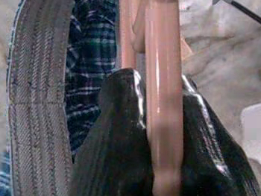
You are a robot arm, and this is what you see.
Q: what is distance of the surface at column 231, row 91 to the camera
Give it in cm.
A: It's about 88.8 centimetres away.
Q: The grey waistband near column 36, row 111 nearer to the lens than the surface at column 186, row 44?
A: Yes.
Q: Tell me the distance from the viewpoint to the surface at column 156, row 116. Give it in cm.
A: Looks like 6.2 centimetres.
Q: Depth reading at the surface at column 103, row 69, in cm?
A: Roughly 17.2 centimetres from the viewpoint.
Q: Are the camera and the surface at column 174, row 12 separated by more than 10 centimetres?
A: No.
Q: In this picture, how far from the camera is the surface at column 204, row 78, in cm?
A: 88.7 centimetres from the camera.
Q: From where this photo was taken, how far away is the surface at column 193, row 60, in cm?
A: The surface at column 193, row 60 sits about 90.4 centimetres away.
